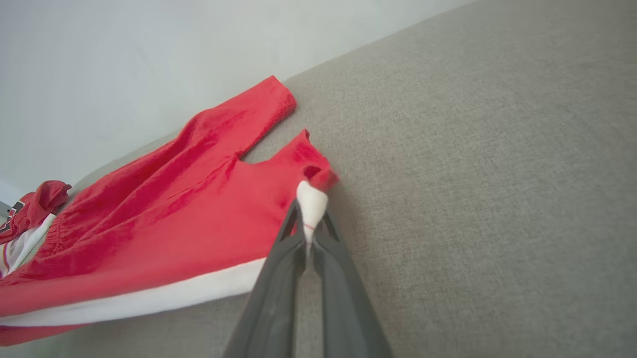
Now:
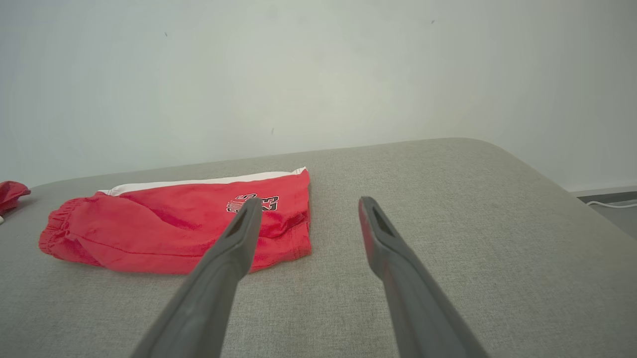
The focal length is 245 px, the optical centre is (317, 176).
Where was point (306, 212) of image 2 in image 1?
[305, 139]
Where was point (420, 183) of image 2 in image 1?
[464, 61]
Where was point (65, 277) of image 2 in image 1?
hidden
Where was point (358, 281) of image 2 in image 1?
[382, 214]
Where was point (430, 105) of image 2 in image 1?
out of view
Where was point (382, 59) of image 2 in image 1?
out of view
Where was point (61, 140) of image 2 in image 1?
[90, 129]
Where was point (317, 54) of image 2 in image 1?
out of view
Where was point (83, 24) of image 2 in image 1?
out of view
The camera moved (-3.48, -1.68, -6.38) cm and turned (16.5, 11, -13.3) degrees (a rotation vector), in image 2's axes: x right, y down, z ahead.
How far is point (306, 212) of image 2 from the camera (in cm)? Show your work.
Same point in image 1: (305, 139)
Lens distortion: small
Corrected for the turn = (305, 139) rotated by (-16.5, -11, 13.3) degrees = (258, 202)
Parallax in x = 258 - 306 = -48 px
Pixels from centre = 258 - 317 = -59 px
Depth = (focal length * move right - pixels from centre * move ahead) / parallax = (245 * (-3.48) - (-59) * (-6.38)) / (-48) = (-852.6 - 376.42) / (-48) = -1229.02 / (-48) = 25.6 cm
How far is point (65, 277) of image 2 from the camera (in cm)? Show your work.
Same point in image 1: hidden, so can't triangulate
Depth ≈ 24.5 cm
